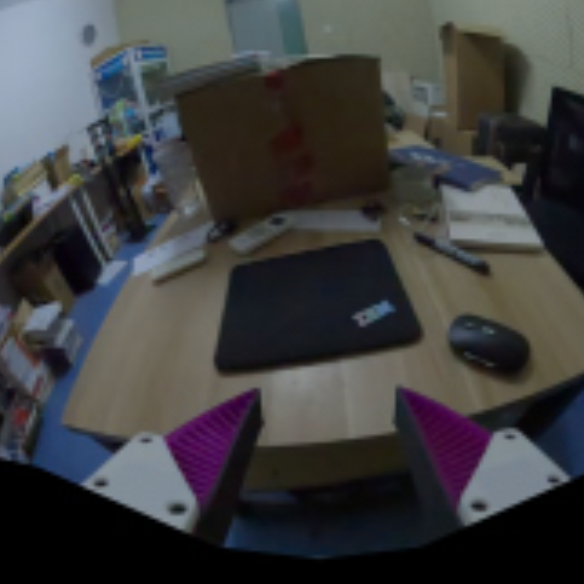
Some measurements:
Does the gap between the lens and point [364, 16] exceed 1000 mm? Answer yes or no.
Answer:
yes
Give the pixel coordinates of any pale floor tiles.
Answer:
I can't spot any pale floor tiles.
Where in the image do you see a wooden table, and how far from the camera (in millimeters)?
Answer:
[186, 357], 413 mm
Give a pixel on a large cardboard box, and its distance along the optical axis in millimeters.
Answer:
[284, 132], 568 mm
Does point [281, 16] or point [63, 237] sit farther from the camera? Tell me briefly.
Answer:
Point [281, 16].
Point to the dark mouse.
Answer:
[487, 342]
Point to the pen, then give the depth in millimeters.
Answer:
[455, 252], 437 mm
